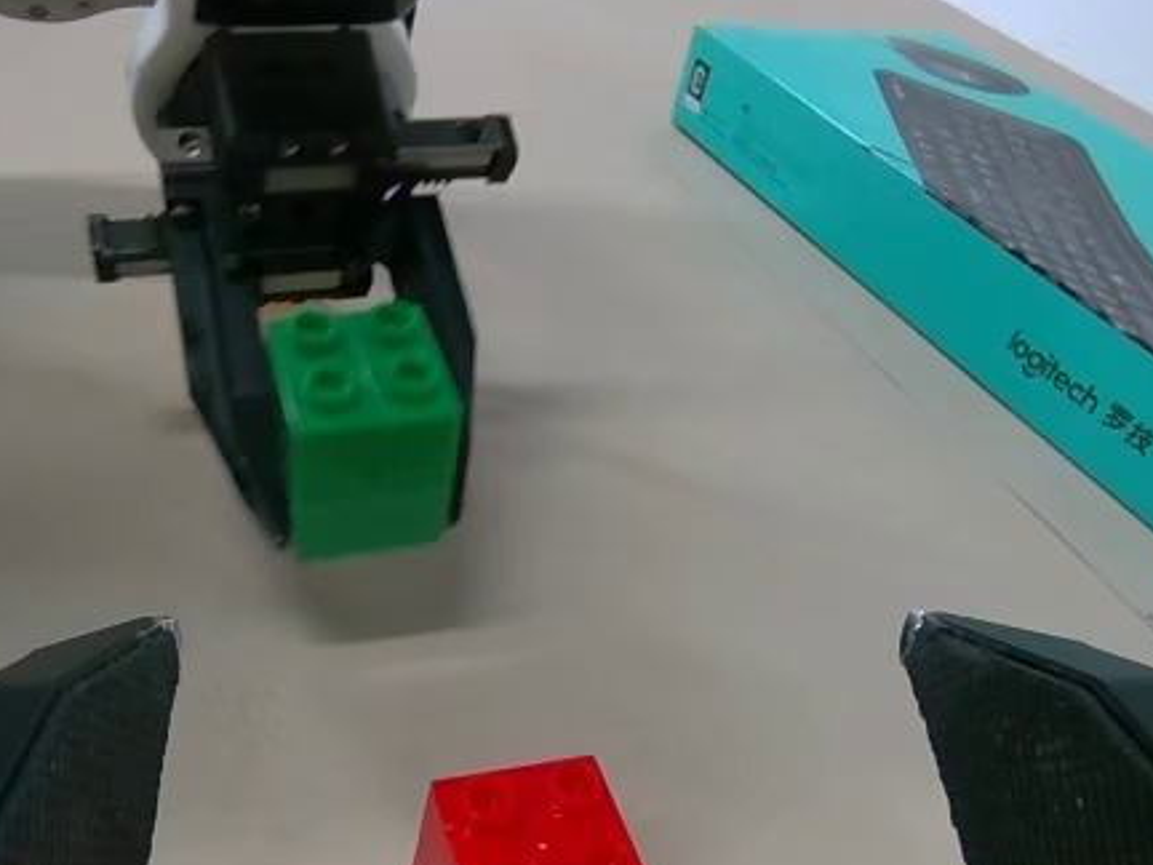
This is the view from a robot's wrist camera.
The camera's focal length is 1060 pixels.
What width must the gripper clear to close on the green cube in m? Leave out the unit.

0.032

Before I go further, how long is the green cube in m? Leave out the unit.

0.046

